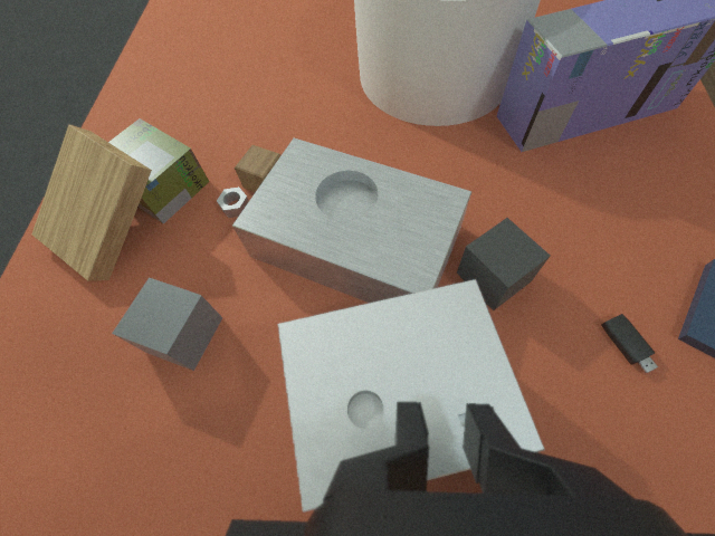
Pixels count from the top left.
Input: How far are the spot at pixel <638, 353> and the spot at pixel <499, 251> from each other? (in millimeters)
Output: 98 millimetres
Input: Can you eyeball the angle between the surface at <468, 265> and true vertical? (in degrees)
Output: 0 deg
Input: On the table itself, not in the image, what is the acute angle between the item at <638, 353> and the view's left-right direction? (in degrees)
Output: 67 deg
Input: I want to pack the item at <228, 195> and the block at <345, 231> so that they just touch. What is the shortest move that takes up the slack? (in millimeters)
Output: 23 millimetres
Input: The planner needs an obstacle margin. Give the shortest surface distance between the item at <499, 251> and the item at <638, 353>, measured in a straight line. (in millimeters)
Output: 47 millimetres
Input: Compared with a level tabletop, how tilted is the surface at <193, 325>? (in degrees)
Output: 90 deg
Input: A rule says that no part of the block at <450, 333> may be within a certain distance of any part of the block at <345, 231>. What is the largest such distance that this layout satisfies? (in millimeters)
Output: 7 millimetres
